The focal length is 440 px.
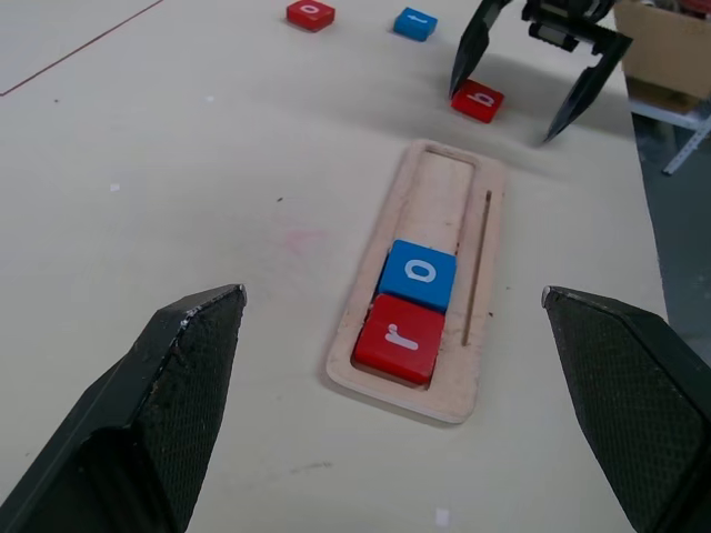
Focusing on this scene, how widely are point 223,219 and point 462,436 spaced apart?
0.145 metres

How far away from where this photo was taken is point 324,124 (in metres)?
0.273

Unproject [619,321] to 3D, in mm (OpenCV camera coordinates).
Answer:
(45, 9, 75)

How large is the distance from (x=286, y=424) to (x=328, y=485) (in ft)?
0.082

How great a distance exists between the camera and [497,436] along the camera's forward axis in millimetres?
165

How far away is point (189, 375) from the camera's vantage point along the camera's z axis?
7.2 cm

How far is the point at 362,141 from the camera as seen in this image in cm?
26.8

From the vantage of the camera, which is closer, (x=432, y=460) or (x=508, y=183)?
(x=432, y=460)

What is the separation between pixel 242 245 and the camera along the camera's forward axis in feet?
0.674

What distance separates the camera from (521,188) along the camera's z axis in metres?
0.261

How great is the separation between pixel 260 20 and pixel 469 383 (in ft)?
1.031

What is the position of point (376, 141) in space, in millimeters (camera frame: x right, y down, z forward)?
(13, -79, 270)

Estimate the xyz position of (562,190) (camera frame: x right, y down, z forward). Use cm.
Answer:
(12.7, -4.8, 26.7)

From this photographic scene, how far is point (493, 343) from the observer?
19.2 centimetres

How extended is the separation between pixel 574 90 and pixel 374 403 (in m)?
0.248

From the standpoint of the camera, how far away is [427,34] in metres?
0.361

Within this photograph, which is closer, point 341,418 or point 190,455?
point 190,455

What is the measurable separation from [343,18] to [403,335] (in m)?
0.305

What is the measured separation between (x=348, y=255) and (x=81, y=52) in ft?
0.750

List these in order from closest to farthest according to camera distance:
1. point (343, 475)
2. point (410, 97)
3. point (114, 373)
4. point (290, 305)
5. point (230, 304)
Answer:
1. point (114, 373)
2. point (230, 304)
3. point (343, 475)
4. point (290, 305)
5. point (410, 97)

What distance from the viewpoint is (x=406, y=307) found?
0.614 feet

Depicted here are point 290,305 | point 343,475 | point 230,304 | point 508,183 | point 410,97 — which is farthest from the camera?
point 410,97
